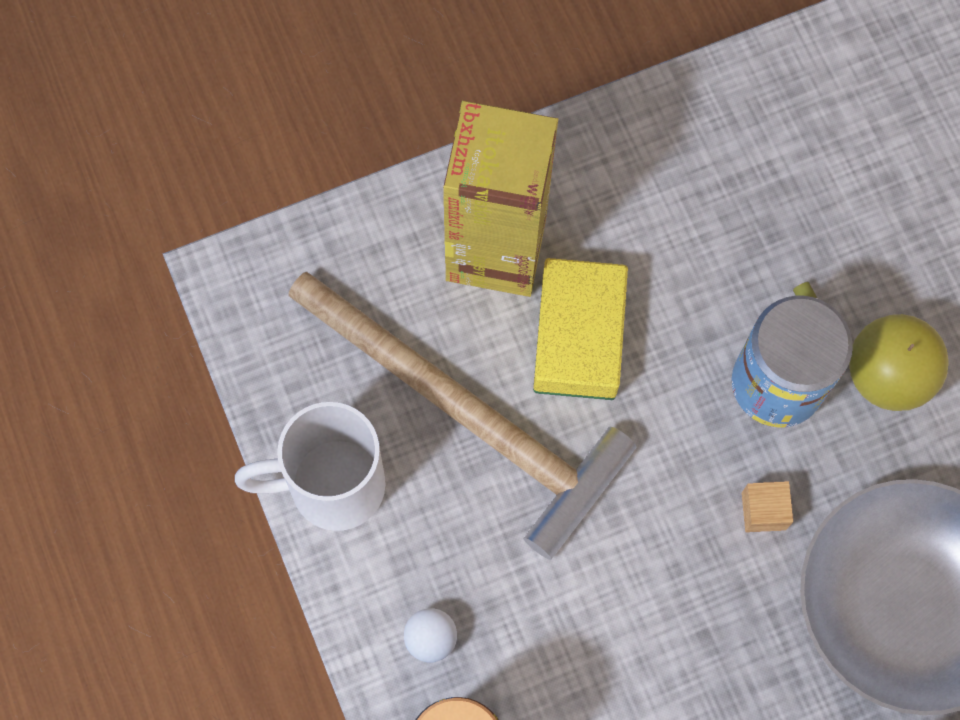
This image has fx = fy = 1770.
The real-world width of the block at column 767, row 507 is close to 0.04 metres.
Edge to edge, the can spans 0.07 metres.
